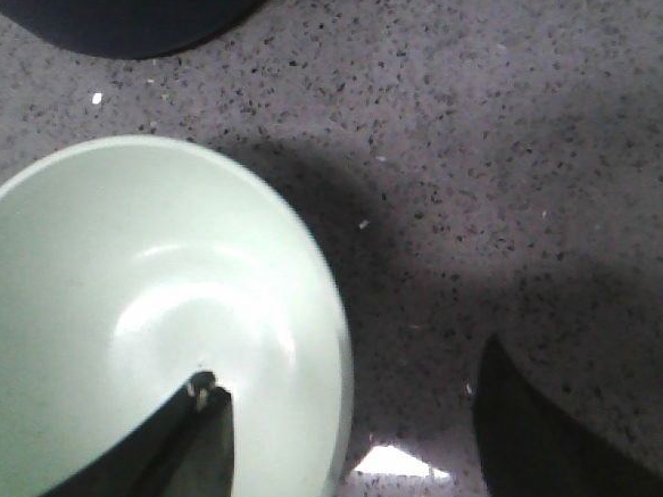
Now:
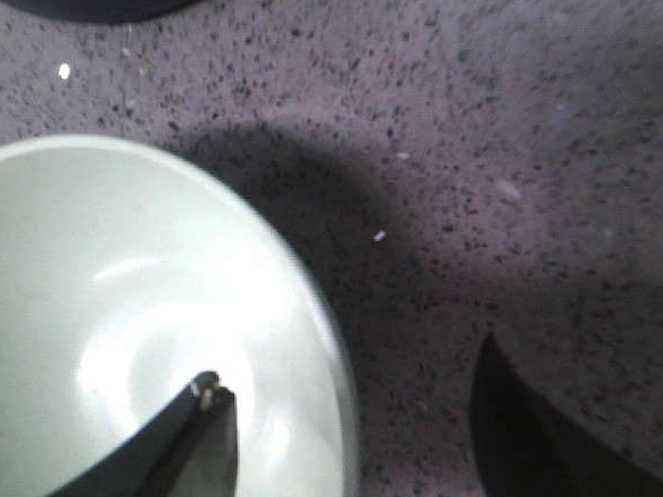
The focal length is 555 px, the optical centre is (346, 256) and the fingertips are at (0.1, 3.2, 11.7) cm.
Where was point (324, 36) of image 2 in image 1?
[316, 66]
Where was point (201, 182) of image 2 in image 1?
[236, 171]
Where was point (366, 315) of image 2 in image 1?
[354, 289]
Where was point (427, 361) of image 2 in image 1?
[405, 324]
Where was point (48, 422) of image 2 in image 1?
[82, 391]
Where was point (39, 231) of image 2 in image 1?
[86, 220]
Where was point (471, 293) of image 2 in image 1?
[439, 268]
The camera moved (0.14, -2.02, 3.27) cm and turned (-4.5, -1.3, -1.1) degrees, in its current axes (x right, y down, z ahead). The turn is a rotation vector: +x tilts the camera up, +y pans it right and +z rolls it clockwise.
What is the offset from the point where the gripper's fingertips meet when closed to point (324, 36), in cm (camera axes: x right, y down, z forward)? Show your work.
Match in image 1: (316, 66)
Lens distortion: small
With the camera's turn undone = (316, 66) rotated by (4.5, 1.3, 1.1) degrees = (332, 16)
Shift in y = 16 − 36 = -20 px
Pixels from centre = 16 − 256 = -240 px
Depth = (focal length × move down − pixels from centre × move ahead) ÷ shift = (555 × (-2.02) − (-240) × 3.27) ÷ (-20) = (-1121.1 − (-784.8)) ÷ (-20) = -336.3 ÷ (-20) = 16.8 cm
Right of the camera = (x − centre x) × depth ÷ focal length = (324 − 346) × 16.8 ÷ 555 = -0.7 cm
Down from the camera = (y − centre y) × depth ÷ focal length = (36 − 256) × 16.8 ÷ 555 = -6.7 cm
Offset = (right, down, depth) − fingertips = (-0.7, -6.7, 16.8) − (0.1, 3.2, 11.7) = (-0.8, -9.9, 5.1) cm
Between the fingers? no
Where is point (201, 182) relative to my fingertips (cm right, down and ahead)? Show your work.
Match in image 1: (236, 171)
Lens distortion: small
With the camera's turn undone = (236, 171) rotated by (4.5, 1.3, 1.1) degrees = (250, 124)
Shift in y = 124 − 182 = -58 px
Pixels from centre = 124 − 256 = -132 px
Depth = (focal length × move down − pixels from centre × move ahead) ÷ shift = (555 × (-2.02) − (-132) × 3.27) ÷ (-58) = (-1121.1 − (-431.64)) ÷ (-58) = -689.46 ÷ (-58) = 11.9 cm
Right of the camera = (x − centre x) × depth ÷ focal length = (201 − 346) × 11.9 ÷ 555 = -3.1 cm
Down from the camera = (y − centre y) × depth ÷ focal length = (182 − 256) × 11.9 ÷ 555 = -1.6 cm
Offset = (right, down, depth) − fingertips = (-3.1, -1.6, 11.9) − (0.1, 3.2, 11.7) = (-3.2, -4.8, 0.2) cm
Between the fingers? no
